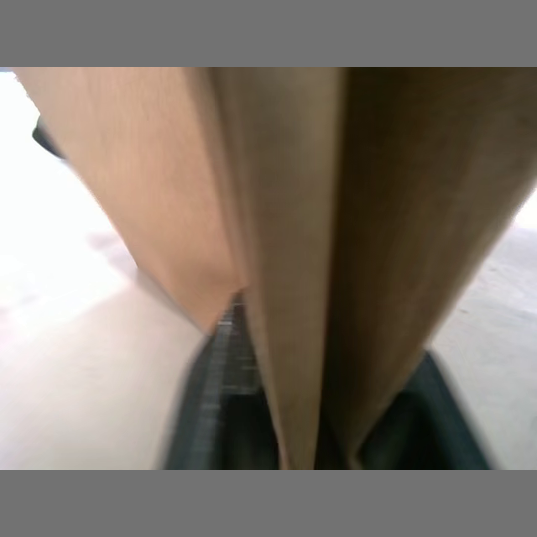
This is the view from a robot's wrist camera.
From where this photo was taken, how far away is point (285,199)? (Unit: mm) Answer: around 51 mm
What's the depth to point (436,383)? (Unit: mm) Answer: around 60 mm
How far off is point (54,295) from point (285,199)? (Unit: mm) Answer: around 193 mm
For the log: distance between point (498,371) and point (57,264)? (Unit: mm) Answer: around 256 mm
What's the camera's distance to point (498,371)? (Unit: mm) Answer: around 143 mm
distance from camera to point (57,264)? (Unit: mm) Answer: around 220 mm
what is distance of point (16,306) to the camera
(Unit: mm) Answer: around 184 mm
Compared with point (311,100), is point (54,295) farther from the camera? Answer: yes
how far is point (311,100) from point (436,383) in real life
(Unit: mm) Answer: around 53 mm
